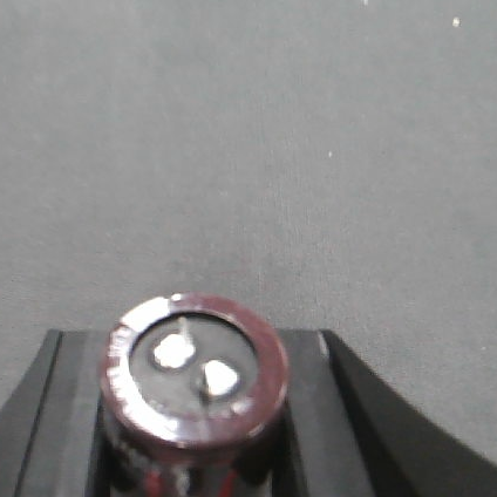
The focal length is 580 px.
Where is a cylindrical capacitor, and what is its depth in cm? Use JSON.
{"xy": [196, 368], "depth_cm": 8.8}
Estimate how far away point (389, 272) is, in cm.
41.0
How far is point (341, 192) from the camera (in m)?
0.456
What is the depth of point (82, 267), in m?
0.403
